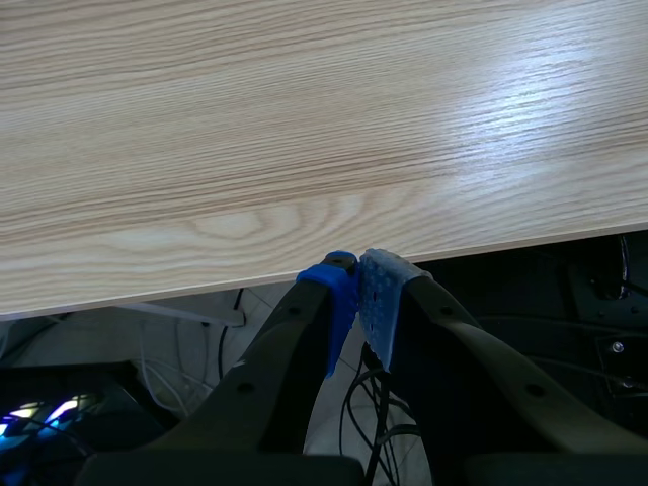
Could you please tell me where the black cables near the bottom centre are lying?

On the floor

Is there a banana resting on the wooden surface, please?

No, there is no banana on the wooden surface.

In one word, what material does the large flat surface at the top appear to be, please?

Wood

Compute the depth of the desk at [303, 120] in camera coordinates. A rough figure will do. Answer in a sentence.

Seen from the camera, the desk at [303, 120] lies at a depth of 8 in.

How far back from the lens is the surface at [564, 80]? A rough figure will do. Answer in a sentence.

Along the camera's viewing axis, the surface at [564, 80] is 8 in out.

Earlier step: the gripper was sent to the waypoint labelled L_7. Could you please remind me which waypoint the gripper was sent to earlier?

The gripper was sent to waypoint L_7.

